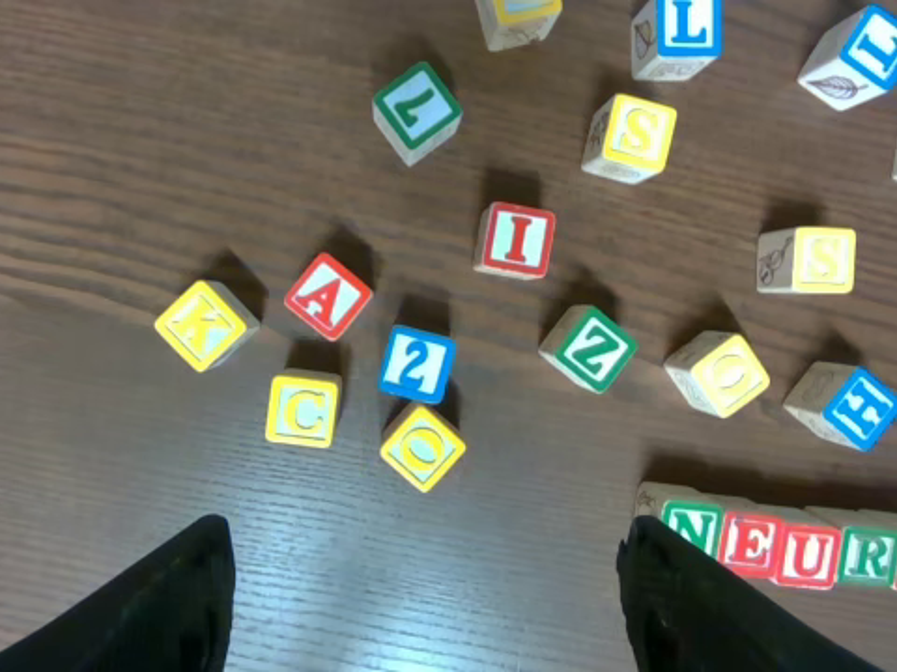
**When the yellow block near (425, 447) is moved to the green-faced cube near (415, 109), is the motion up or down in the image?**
Up

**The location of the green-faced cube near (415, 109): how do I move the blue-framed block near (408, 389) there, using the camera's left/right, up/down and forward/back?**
Right: 0.3 centimetres; up: 12.4 centimetres; back: 0.6 centimetres

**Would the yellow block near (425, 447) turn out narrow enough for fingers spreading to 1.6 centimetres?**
No

